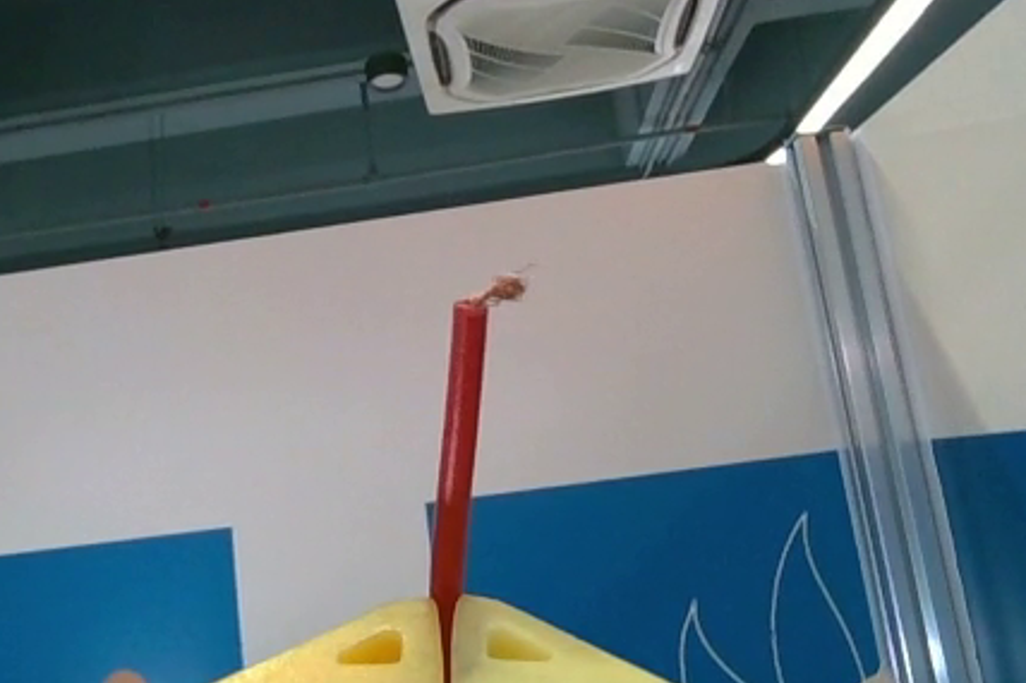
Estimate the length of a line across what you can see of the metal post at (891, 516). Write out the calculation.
Actual size ~ 5.0 cm
Edge pixels: (853, 524), (942, 506)
Apparent size = sqrt((942 - 853)**2 + (524 - 506)**2) = 91 px
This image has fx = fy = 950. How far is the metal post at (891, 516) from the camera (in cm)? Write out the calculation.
Distance = focal length * actual size / apparent size = 950 * 5.0 / 91 = 52.2 cm
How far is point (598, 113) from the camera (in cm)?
402.5
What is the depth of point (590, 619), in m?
0.562
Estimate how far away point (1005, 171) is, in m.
0.428
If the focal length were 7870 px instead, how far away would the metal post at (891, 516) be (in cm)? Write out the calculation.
Distance = focal length * actual size / apparent size = 7870 * 5.0 / 91 = 432.4 cm
